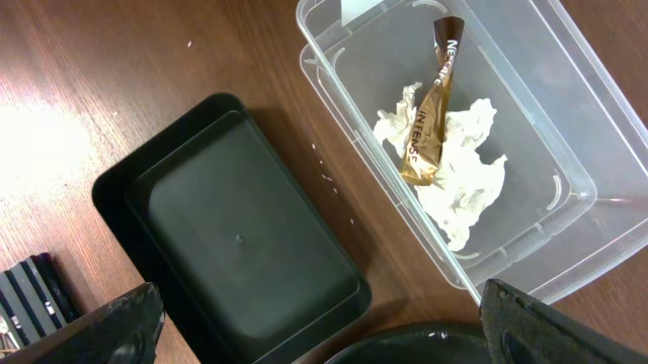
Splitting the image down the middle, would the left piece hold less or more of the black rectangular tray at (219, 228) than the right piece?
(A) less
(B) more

B

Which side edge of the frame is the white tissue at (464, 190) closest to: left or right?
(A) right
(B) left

A

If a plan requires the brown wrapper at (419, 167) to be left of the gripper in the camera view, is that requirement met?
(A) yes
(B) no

B

